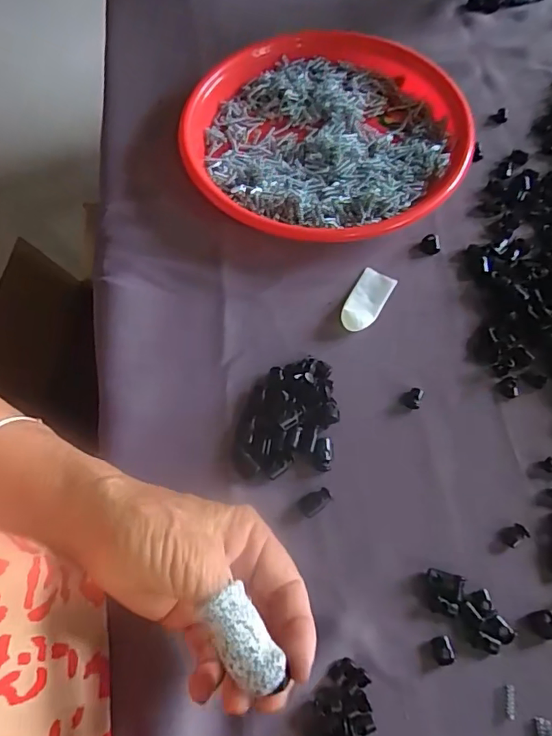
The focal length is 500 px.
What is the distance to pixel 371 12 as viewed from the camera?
19.53 inches

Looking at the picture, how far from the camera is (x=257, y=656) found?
0.214 meters

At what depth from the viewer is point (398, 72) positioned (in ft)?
1.492

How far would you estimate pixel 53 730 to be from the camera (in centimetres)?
23.4

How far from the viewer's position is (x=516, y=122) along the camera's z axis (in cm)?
43.8

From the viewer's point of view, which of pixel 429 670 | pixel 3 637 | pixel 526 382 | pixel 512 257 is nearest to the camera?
pixel 3 637

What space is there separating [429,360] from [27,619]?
280mm

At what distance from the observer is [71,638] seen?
262 mm

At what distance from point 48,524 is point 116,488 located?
0.035 meters

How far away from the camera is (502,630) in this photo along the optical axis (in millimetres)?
277

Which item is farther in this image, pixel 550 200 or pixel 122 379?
pixel 550 200

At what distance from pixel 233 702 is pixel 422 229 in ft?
1.100

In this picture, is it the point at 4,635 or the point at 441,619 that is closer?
the point at 4,635

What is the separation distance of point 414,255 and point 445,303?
0.161 ft

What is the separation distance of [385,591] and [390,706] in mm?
56

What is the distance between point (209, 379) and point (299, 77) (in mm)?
299

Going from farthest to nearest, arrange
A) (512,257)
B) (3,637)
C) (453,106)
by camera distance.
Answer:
(453,106)
(512,257)
(3,637)

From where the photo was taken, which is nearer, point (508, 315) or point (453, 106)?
point (508, 315)

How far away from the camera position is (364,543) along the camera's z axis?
303mm

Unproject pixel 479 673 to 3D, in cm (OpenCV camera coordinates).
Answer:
(11.1, 16.6, 27.2)

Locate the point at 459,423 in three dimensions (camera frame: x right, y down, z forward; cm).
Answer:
(12.2, 3.7, 33.1)

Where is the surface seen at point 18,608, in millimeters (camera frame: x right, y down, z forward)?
(-113, 105, 218)

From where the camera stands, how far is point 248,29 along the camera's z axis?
57.2 centimetres
